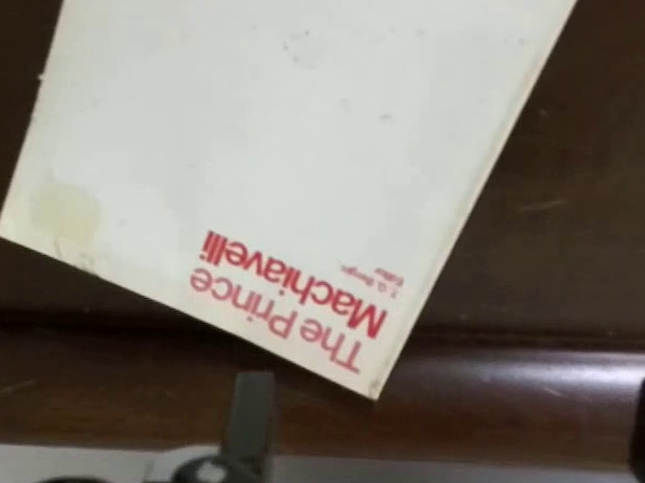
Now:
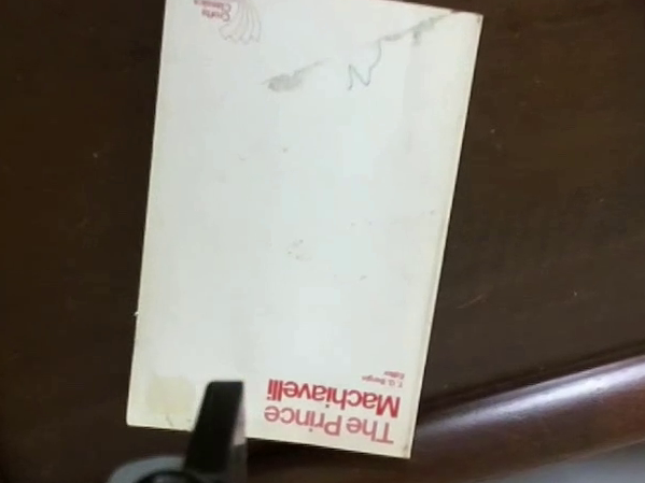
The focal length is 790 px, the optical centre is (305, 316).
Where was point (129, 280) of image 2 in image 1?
[49, 27]
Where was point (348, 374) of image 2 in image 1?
[323, 257]
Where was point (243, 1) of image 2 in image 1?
out of view
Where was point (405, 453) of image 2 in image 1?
[372, 392]
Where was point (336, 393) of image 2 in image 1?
[299, 278]
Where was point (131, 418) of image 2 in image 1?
[5, 228]
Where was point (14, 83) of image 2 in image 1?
out of view
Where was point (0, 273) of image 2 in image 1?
out of view
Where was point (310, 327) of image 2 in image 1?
[286, 170]
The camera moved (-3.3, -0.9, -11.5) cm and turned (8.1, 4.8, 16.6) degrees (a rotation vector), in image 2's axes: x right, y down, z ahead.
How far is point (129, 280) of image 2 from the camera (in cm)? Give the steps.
Same point in image 1: (49, 27)
Lens distortion: small
Corrected for the turn = (49, 27) rotated by (-8.1, -4.8, -16.6) degrees = (-72, 232)
Parallax in x = -72 - 129 = -201 px
Pixels from centre = -72 - 305 = -377 px
Depth = (focal length * move right - pixels from centre * move ahead) / parallax = (790 * (-3.3) - (-377) * (-11.5)) / (-201) = (-2607 - 4335.5) / (-201) = -6942.5 / (-201) = 34.5 cm
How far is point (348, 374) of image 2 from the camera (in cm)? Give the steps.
Same point in image 1: (323, 257)
Lens distortion: small
Corrected for the turn = (323, 257) rotated by (-8.1, -4.8, -16.6) degrees = (256, 374)
Parallax in x = 256 - 348 = -92 px
Pixels from centre = 256 - 305 = -49 px
Depth = (focal length * move right - pixels from centre * move ahead) / parallax = (790 * (-3.3) - (-49) * (-11.5)) / (-92) = (-2607 - 563.5) / (-92) = -3170.5 / (-92) = 34.5 cm
